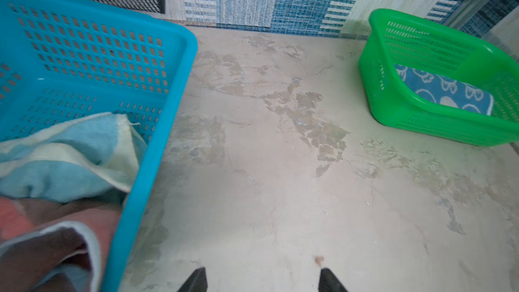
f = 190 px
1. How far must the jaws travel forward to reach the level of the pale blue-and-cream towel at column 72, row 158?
108 mm
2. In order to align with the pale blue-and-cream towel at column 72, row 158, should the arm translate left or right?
Left
